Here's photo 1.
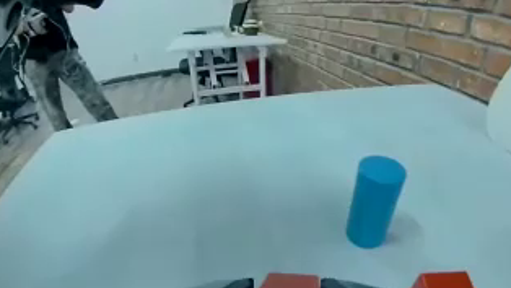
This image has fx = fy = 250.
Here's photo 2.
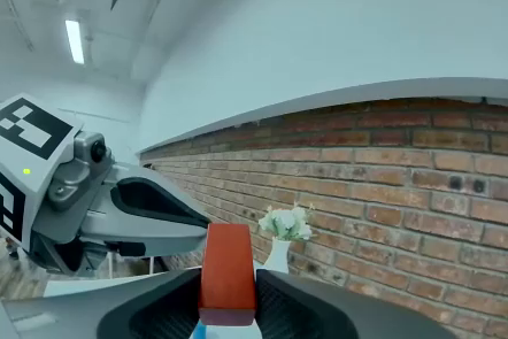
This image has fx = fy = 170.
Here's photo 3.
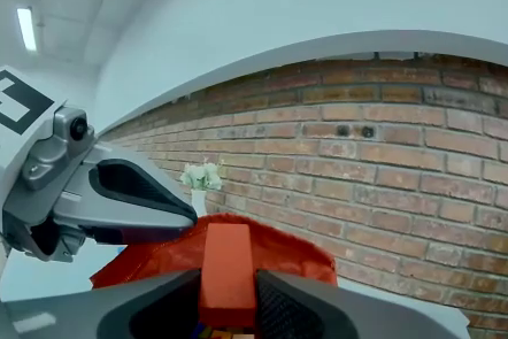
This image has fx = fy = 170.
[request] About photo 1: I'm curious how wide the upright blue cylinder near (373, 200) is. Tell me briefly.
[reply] 29 mm or so.
